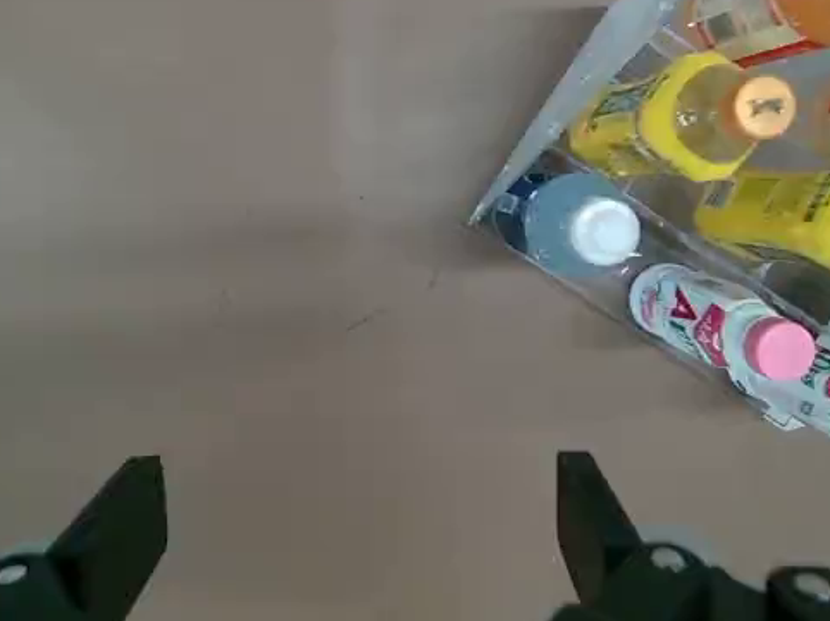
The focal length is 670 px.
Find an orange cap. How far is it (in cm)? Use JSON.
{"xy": [763, 102], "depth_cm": 29.9}
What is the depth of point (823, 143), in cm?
41.1
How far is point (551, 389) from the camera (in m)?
0.623
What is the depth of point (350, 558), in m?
0.629
